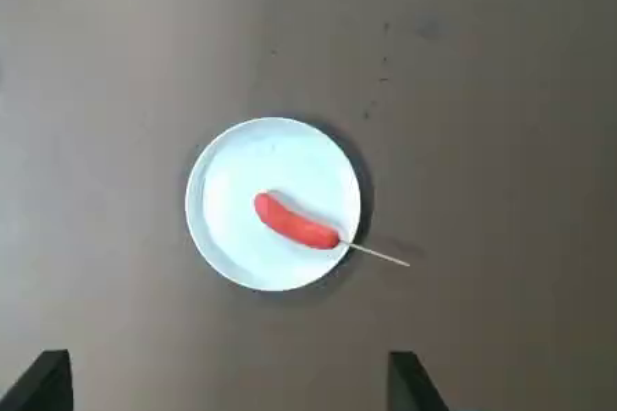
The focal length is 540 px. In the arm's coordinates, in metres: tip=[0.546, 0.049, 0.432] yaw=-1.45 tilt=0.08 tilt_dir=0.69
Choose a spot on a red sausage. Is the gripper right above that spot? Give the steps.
Red sausage: pixel (283, 221)
Spot straight below the gripper: (273, 203)
Error right in the image ~ 0.011 m
Error up in the image ~ -0.018 m
Image right, in the arm's axes = (cos(yaw), sin(yaw)) = (cos(-1.45), sin(-1.45)) = (0.121, -0.993)
Image up, in the arm's axes = (-sin(yaw), cos(yaw)) = (0.993, 0.121)
Move = error right * image right + error up * image up = 0.011 * (0.121, -0.993) + (-0.018) * (0.993, 0.121) = (-0.017, -0.013) m
New position = tip + move = (0.546, 0.049) + (-0.017, -0.013) = (0.529, 0.036) m
Distance to move = sqrt((-0.017)**2 + (-0.013)**2) = 0.021 m
Lined up (within 0.02 m)? 0.021 >= 0.02, so no
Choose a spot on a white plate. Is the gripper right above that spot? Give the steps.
White plate: pixel (286, 156)
Spot straight below the gripper: (273, 203)
Error right in the image ~ 0.014 m
Error up in the image ~ 0.048 m
Image right, in the arm's axes = (cos(yaw), sin(yaw)) = (cos(-1.45), sin(-1.45)) = (0.121, -0.993)
Image up, in the arm's axes = (-sin(yaw), cos(yaw)) = (0.993, 0.121)
Move = error right * image right + error up * image up = 0.014 * (0.121, -0.993) + 0.048 * (0.993, 0.121) = (0.049, -0.008) m
New position = tip + move = (0.546, 0.049) + (0.049, -0.008) = (0.595, 0.041) m
Distance to move = sqrt(0.049**2 + (-0.008)**2) = 0.050 m
Lined up (within 0.02 m)? 0.050 >= 0.02, so no
